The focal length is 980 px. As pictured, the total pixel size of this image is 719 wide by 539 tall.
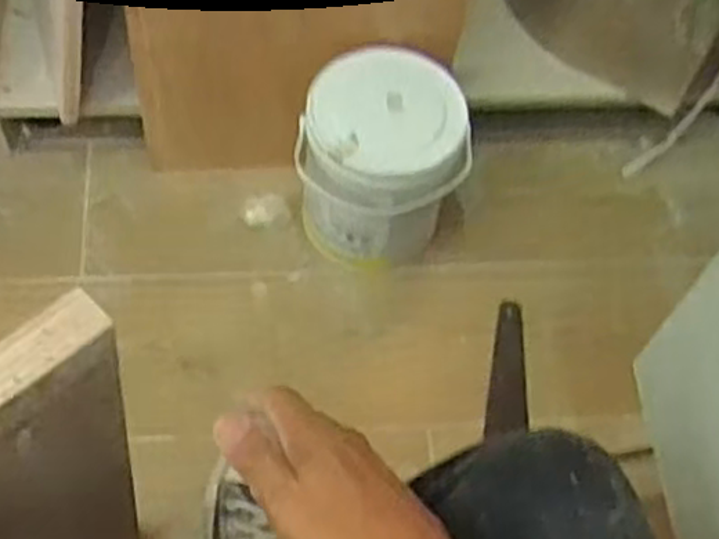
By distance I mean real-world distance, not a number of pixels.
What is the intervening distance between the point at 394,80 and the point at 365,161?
0.10 metres

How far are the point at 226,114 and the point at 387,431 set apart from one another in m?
0.42

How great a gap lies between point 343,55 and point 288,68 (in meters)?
0.08

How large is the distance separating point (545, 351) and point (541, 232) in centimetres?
15.3

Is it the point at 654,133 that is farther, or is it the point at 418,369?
the point at 654,133

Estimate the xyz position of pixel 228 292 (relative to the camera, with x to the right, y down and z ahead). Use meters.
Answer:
(-0.157, 0.027, 1.172)

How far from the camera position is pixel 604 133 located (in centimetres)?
132.9

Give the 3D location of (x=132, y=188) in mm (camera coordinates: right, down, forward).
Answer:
(-291, -104, 1242)

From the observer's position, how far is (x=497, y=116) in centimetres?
127.7

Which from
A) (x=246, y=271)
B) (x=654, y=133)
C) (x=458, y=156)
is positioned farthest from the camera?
(x=654, y=133)

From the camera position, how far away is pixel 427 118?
1047mm

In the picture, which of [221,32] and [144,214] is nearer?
[221,32]

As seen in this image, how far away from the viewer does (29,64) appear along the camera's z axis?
3.919ft

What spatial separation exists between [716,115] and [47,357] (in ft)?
3.62

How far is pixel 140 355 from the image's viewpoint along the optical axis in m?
1.12

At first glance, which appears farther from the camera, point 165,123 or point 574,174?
point 574,174

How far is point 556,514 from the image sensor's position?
0.52 m

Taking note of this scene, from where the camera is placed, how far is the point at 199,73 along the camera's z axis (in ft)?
3.65

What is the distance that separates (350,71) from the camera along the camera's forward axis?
106.5cm

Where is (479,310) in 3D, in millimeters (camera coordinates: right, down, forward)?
(143, 49, 1174)

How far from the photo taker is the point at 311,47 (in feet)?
3.66

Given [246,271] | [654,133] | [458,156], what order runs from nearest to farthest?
[458,156] < [246,271] < [654,133]

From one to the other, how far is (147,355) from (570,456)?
2.279 ft
